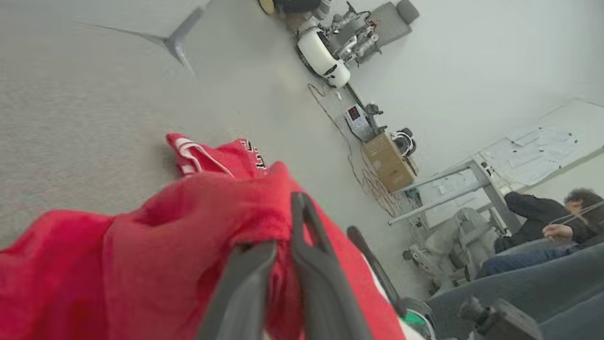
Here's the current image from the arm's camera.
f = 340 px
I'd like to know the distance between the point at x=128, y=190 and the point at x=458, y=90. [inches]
About 127.2 in apart.
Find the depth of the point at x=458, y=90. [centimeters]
Roughly 305.6 cm from the viewpoint.
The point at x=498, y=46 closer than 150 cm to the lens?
No.
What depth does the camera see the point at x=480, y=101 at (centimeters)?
Approximately 305.8 cm.
